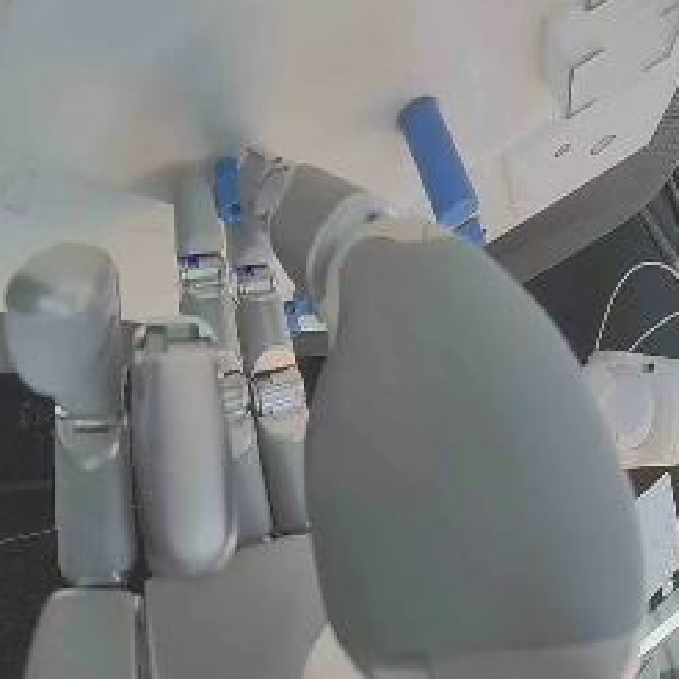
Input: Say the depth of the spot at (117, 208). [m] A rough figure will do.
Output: About 0.13 meters.
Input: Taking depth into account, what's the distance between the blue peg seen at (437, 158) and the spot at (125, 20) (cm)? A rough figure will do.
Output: Approximately 10 centimeters.
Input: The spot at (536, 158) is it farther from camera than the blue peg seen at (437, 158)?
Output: yep
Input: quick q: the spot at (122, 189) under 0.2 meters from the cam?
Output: yep
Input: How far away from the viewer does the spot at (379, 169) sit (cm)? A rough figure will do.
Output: Maybe 17 centimeters.
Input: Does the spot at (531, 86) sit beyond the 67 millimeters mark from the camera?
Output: yep
